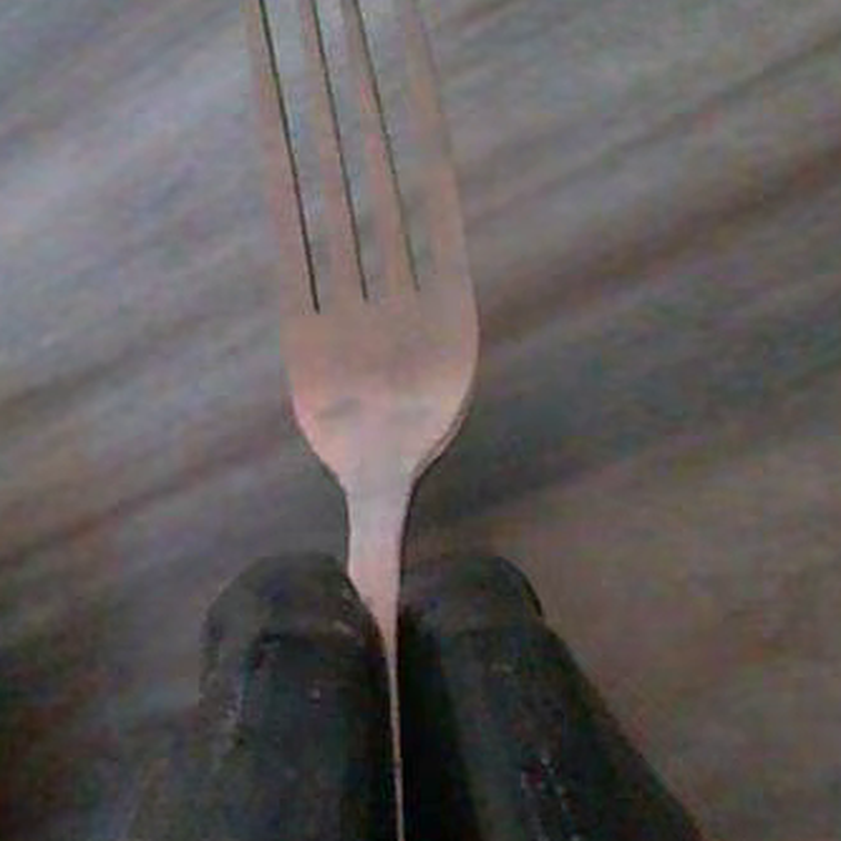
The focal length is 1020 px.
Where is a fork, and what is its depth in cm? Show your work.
Location: (383, 348)
Endpoints: (296, 413), (468, 394)
Apparent size = sqrt((468 - 296)**2 + (413 - 394)**2) = 173 px
Real size ~ 2.0 cm
Depth = focal length * real size / apparent size = 1020 * 2.0 / 173 = 11.8 cm
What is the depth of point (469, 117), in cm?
16.0
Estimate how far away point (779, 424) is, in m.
0.106
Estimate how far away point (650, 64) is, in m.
0.145
